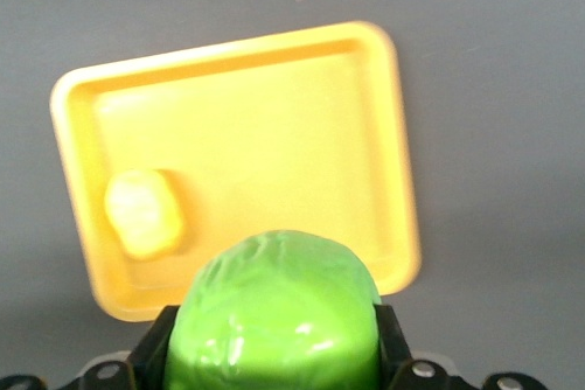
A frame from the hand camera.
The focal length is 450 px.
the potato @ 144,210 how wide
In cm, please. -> 6.6 cm
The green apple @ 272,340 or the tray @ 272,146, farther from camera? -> The tray
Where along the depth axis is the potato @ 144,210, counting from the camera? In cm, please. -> 42.2 cm
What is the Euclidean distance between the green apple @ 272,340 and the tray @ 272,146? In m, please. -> 0.341 m
